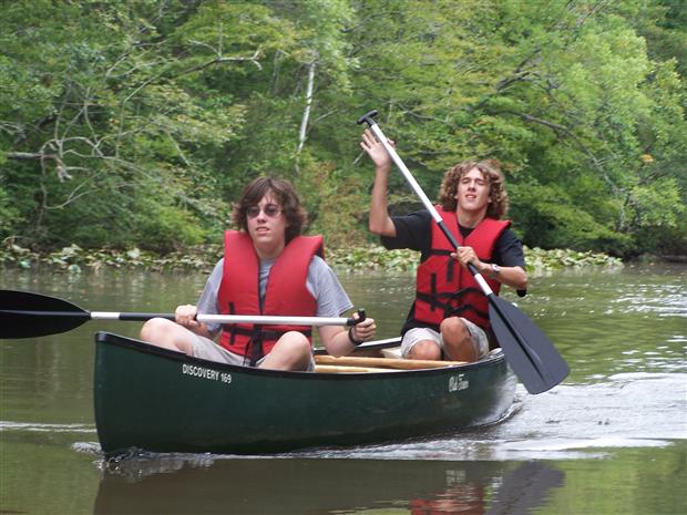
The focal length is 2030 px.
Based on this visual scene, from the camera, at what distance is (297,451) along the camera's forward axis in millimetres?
7999

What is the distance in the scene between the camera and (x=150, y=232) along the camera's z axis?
25.0 metres

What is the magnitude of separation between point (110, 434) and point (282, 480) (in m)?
0.65

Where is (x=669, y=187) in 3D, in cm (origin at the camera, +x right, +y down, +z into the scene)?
(562, -120, 3490)

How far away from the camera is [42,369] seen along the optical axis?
1160 cm

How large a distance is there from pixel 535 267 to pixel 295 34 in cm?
522

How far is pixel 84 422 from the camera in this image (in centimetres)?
917

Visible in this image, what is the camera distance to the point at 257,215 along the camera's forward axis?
25.9ft

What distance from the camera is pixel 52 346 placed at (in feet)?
43.5

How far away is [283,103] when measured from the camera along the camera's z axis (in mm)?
29514

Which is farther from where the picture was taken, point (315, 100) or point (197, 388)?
point (315, 100)

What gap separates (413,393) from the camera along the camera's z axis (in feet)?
27.9

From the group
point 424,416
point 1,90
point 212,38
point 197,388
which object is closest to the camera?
point 197,388

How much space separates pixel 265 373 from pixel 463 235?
7.90 feet

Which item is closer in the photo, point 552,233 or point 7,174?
point 7,174

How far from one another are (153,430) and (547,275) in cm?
1947

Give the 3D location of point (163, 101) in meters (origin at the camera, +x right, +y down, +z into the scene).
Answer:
(-2.10, -1.83, 23.70)

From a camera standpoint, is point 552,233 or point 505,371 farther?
point 552,233

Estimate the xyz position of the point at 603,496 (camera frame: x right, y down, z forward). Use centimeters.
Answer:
(89, 82, 694)

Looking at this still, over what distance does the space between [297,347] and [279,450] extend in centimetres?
47

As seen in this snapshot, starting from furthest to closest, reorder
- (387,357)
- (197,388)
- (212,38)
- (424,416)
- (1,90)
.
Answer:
(212,38) > (1,90) > (387,357) > (424,416) > (197,388)

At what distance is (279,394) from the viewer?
7611 mm

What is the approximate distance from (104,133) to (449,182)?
14795 mm
